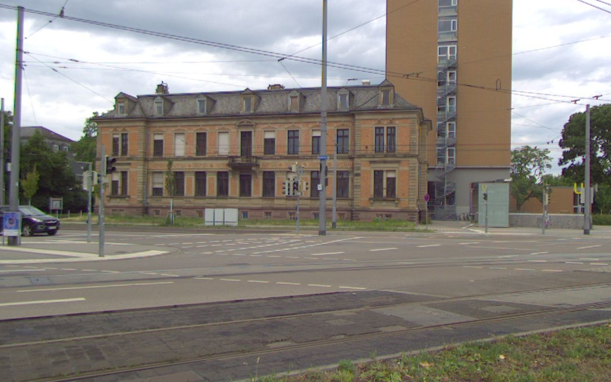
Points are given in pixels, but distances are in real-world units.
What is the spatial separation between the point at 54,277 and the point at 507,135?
7296 centimetres

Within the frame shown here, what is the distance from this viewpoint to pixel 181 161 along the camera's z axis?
5729cm

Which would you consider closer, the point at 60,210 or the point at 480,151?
the point at 60,210

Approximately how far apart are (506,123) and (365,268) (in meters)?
68.6

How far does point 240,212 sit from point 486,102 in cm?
4111

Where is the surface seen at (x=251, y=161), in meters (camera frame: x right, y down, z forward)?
(-5.53, -2.94, 53.95)

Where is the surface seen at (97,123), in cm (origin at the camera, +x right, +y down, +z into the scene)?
(-2346, -737, 5907)

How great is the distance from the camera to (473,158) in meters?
75.6

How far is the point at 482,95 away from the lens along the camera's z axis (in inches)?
2974

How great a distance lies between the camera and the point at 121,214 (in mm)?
53089

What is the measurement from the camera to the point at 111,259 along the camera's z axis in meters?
15.0

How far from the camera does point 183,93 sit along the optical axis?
60263 millimetres

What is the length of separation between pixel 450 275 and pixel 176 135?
50.0 m

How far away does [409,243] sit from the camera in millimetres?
21265

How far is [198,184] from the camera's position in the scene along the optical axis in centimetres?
5695

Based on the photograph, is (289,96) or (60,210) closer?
(289,96)

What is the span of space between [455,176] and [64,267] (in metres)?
69.8

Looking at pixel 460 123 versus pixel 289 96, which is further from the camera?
pixel 460 123

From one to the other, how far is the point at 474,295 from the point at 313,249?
9730 millimetres

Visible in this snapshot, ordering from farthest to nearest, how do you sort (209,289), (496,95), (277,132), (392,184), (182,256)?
1. (496,95)
2. (277,132)
3. (392,184)
4. (182,256)
5. (209,289)

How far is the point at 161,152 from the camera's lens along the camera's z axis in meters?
57.9

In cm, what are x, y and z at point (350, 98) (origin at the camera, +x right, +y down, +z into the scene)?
(458, -910, 5387)

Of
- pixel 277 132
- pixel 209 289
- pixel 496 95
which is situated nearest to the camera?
pixel 209 289
